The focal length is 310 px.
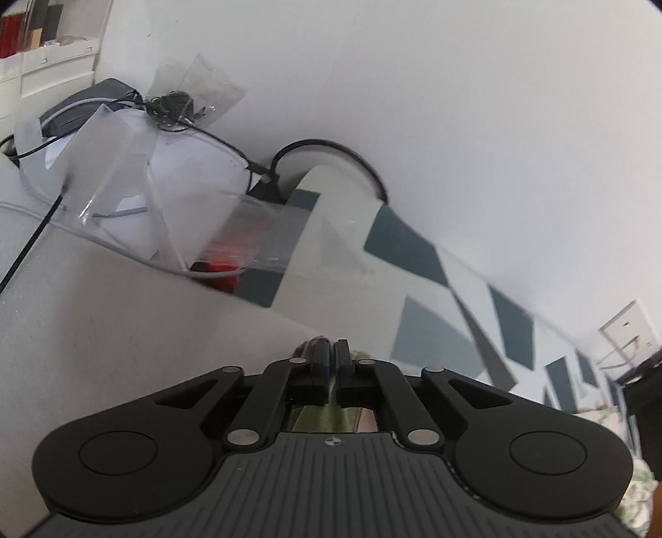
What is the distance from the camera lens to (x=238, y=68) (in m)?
0.261

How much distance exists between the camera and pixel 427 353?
0.240m

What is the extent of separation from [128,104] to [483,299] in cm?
47.6

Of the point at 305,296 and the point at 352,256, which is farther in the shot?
the point at 352,256

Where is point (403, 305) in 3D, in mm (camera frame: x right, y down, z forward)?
(63, 28, 266)

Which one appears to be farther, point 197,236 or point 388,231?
point 388,231

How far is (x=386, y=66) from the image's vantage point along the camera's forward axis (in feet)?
0.830

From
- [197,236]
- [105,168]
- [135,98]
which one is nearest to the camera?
[105,168]

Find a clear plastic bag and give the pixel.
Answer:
(248, 236)

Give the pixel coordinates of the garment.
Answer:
[326, 418]

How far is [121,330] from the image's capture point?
0.141m

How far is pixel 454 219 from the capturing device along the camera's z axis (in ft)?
1.112

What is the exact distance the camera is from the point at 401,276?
0.951 ft

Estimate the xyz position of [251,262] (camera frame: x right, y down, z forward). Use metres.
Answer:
(-0.059, -0.008, 0.224)

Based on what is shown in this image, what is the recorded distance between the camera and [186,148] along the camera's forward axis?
255 millimetres

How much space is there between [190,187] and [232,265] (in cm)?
8.0

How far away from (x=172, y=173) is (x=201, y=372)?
0.562 ft

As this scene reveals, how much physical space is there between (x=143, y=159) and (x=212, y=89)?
0.121 meters

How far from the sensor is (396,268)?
294mm
